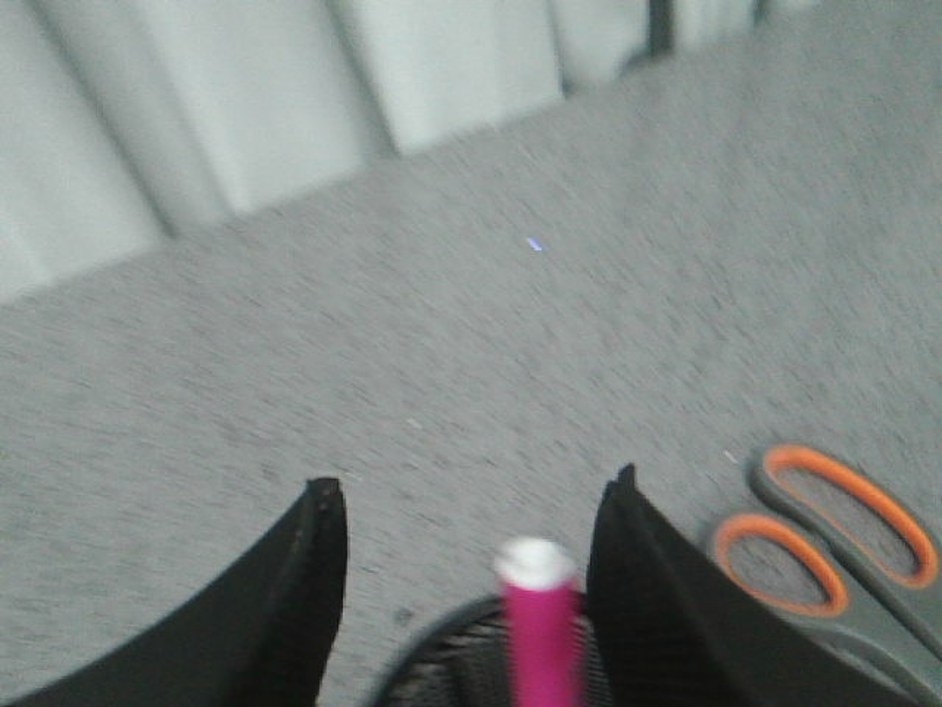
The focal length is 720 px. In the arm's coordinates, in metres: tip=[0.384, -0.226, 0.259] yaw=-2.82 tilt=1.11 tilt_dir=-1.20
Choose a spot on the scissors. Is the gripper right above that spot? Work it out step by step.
Scissors: pixel (877, 611)
Spot straight below the gripper: (487, 675)
Gap right in the image ≈ 0.125 m
Gap up in the image ≈ 0.040 m
Image right, in the arm's axes = (cos(yaw), sin(yaw)) = (cos(-2.82), sin(-2.82)) = (-0.949, -0.316)
Image up, in the arm's axes = (-sin(yaw), cos(yaw)) = (0.316, -0.949)
Move = gap right × image right + gap up × image up = 0.125 × (-0.949, -0.316) + 0.040 × (0.316, -0.949) = (-0.106, -0.077) m
Target = tip + move = (0.384, -0.226) + (-0.106, -0.077) = (0.278, -0.303) m
Length of the move = √((-0.106)² + (-0.077)²) = 0.131 m
Lined up (within 0.02 m)? 0.131 ≥ 0.02, so no
